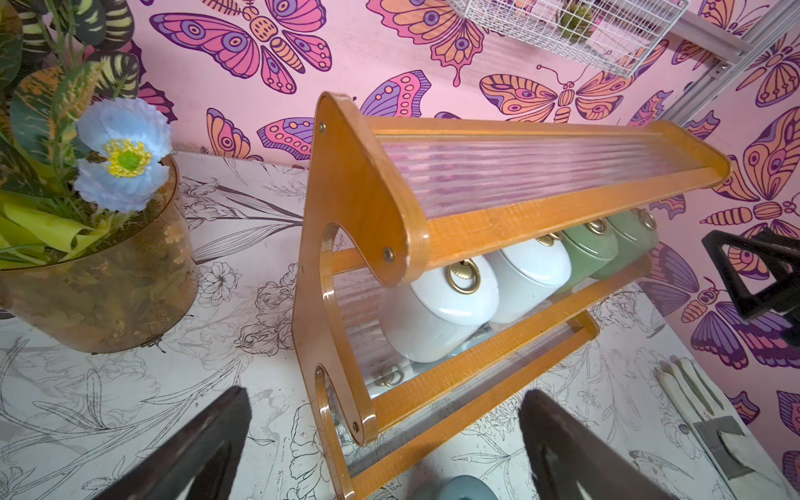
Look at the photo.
Robot, is the green canister located at (x=634, y=223) under 60 centimetres from your finger tips? True or false?
=> True
how far in front of the tool tip is the white canister located at (x=434, y=311), along the approach
No need to be exact. Don't use digits.
=> Eight centimetres
Side offset from my fingertips to the white canister located at (x=434, y=311)? No need to be exact. Don't use digits.
=> Right three centimetres
